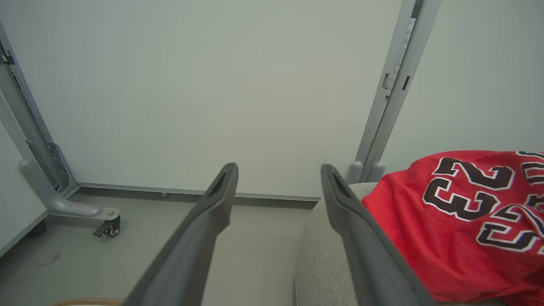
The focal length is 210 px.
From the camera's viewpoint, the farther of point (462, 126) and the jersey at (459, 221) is point (462, 126).
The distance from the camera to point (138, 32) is 48.1 cm.
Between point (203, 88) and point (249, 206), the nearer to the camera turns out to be point (203, 88).
